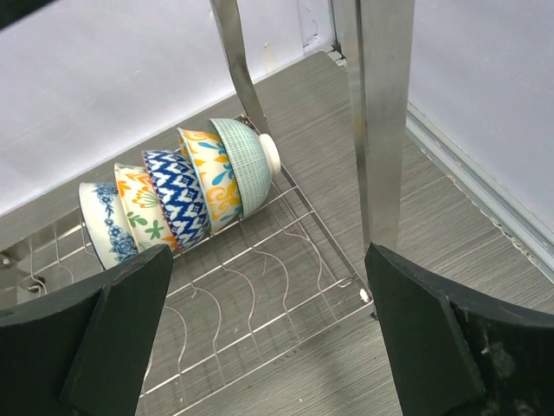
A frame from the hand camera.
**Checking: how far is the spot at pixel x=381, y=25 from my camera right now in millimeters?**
approximately 99 millimetres

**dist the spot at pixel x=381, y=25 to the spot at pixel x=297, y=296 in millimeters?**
approximately 303 millimetres

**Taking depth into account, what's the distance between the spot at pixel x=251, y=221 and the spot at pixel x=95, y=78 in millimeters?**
approximately 330 millimetres

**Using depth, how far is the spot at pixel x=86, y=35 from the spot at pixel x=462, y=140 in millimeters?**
approximately 526 millimetres

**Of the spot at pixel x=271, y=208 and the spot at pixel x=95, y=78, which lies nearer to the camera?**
the spot at pixel x=271, y=208

